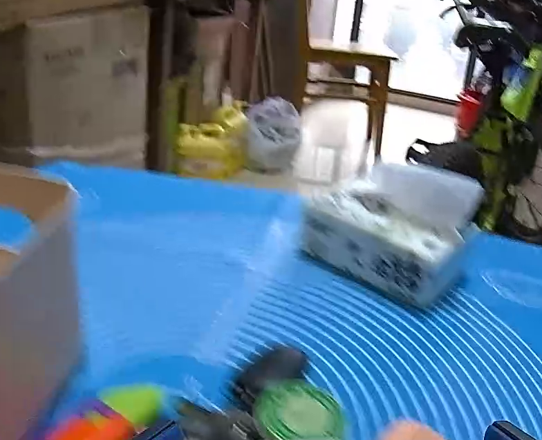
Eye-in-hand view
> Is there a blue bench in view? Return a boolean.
true
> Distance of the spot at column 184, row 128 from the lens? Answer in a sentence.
I'd estimate 1.5 metres.
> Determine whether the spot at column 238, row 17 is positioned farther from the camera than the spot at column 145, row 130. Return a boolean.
true
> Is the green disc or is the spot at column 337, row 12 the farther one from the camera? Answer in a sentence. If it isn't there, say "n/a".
The spot at column 337, row 12 is more distant.
